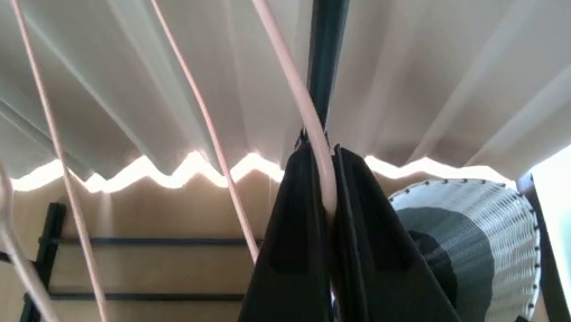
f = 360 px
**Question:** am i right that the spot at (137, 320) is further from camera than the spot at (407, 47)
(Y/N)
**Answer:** Y

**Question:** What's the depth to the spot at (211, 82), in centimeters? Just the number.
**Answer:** 77.9

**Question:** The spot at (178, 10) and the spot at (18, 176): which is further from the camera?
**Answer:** spot at (18, 176)

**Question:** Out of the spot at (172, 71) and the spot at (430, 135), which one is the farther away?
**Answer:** spot at (430, 135)

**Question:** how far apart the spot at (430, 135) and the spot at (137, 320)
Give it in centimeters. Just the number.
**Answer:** 96.1

